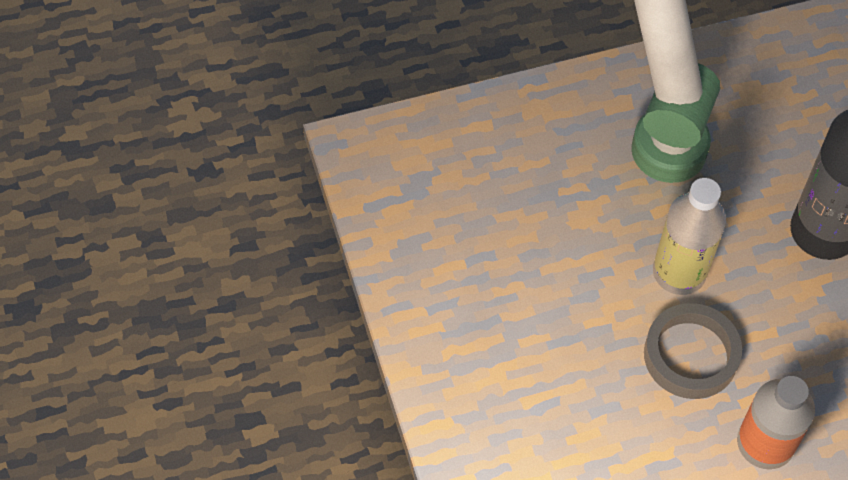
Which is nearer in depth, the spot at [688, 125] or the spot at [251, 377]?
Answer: the spot at [688, 125]
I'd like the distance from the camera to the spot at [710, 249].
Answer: 1.76 m
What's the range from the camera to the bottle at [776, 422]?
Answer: 1.66 m
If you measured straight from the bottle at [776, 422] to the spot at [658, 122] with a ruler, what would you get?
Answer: 0.36 m
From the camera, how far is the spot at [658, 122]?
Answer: 1.82 m
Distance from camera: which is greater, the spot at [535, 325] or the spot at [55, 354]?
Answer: the spot at [55, 354]
